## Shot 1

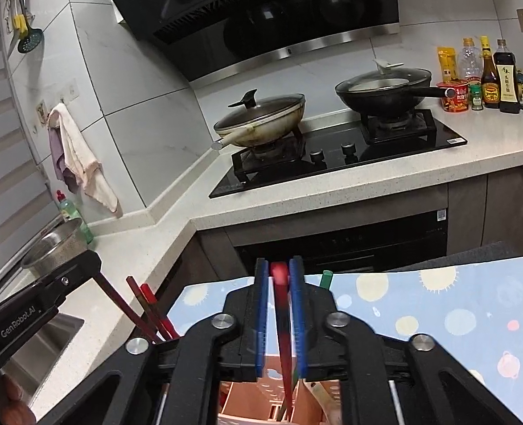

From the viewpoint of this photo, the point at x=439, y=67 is 851 mm away.
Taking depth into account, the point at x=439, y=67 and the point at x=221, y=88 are 951 mm apart.
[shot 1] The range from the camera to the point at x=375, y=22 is 777 mm.
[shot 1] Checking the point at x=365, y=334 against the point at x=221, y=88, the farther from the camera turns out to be the point at x=221, y=88.
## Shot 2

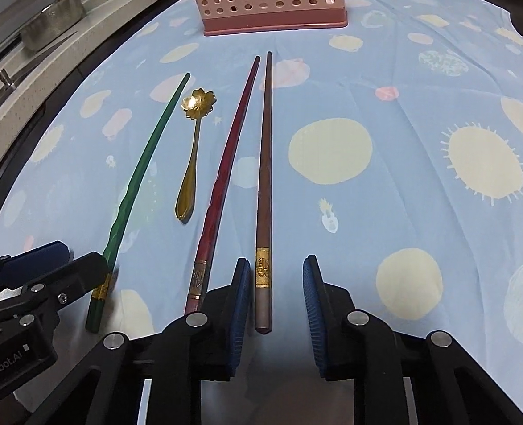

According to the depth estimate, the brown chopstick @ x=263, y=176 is 161 mm from the camera.
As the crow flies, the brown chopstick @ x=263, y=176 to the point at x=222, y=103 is 87 mm.
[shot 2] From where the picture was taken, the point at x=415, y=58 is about 198 mm away.
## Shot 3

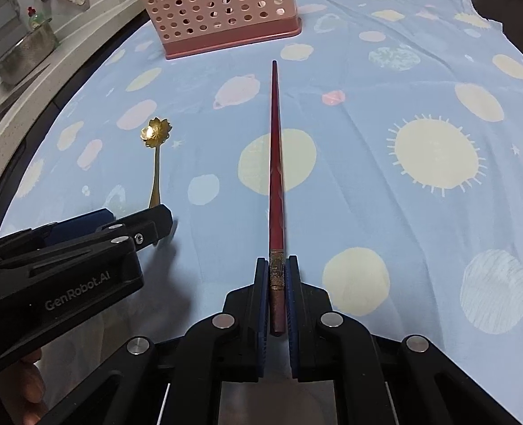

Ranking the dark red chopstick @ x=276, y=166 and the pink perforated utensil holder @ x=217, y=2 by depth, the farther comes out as the pink perforated utensil holder.
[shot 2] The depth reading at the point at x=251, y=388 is 105 mm.
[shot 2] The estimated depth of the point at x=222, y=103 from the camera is 208 mm.
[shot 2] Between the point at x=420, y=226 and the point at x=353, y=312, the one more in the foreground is the point at x=353, y=312.
